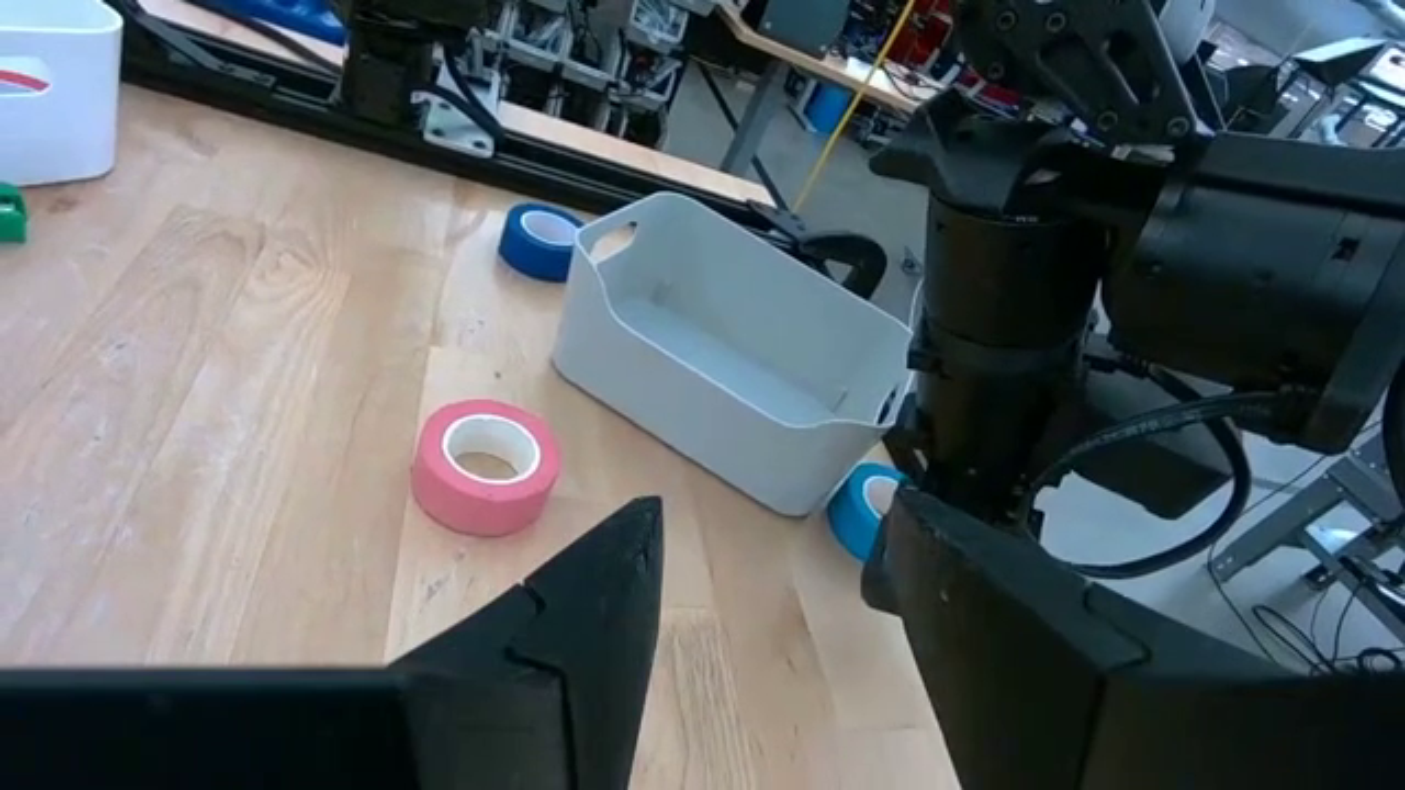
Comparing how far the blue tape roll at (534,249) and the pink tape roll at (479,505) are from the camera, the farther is the blue tape roll.
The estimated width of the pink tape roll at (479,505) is 5.8 cm.
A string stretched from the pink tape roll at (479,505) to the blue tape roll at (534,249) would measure 22.3 cm.
